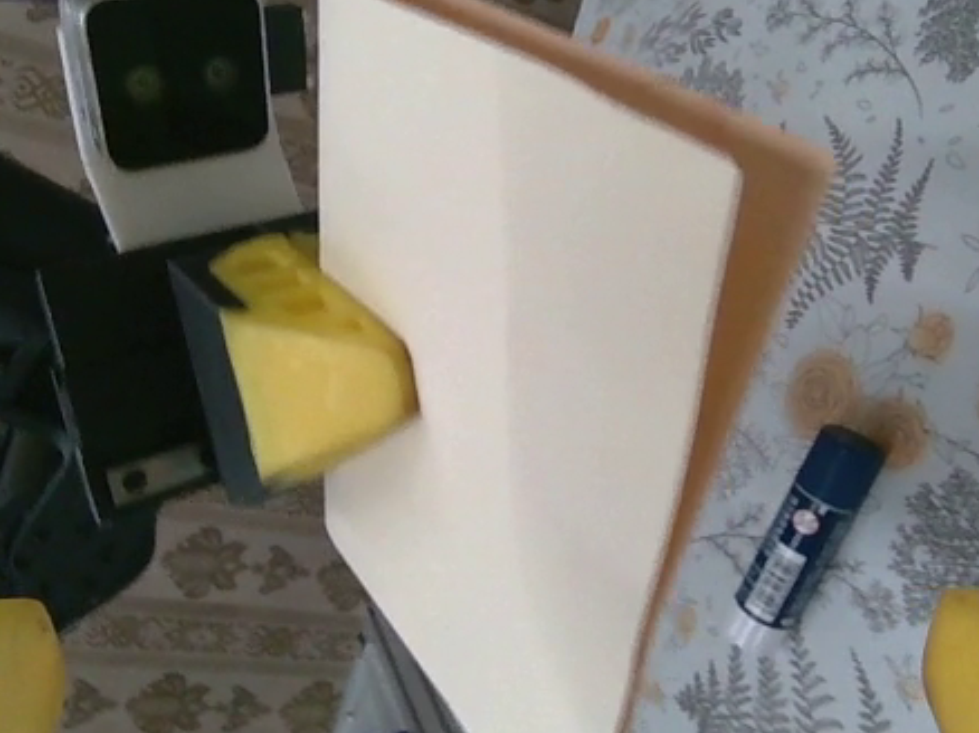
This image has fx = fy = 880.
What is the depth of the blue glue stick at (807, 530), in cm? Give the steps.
True span ≈ 8.6 cm
Endpoints: (759, 622), (858, 435)
Apparent span = √((858 - 759)² + (622 - 435)²) = 212 px
Distance from the camera = focal length · true span / apparent span = 880 · 8.6 / 212 = 35.7 cm
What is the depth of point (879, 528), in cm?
33.1
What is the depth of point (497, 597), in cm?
15.5
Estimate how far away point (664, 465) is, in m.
0.106
